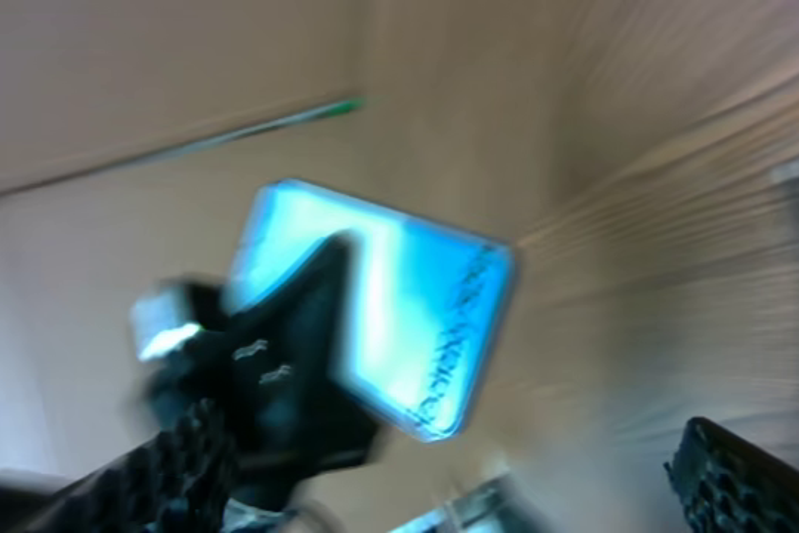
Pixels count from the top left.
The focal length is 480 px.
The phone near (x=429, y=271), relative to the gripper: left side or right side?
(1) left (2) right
(1) left
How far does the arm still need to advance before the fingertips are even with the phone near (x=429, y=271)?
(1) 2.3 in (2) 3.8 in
(2) 3.8 in
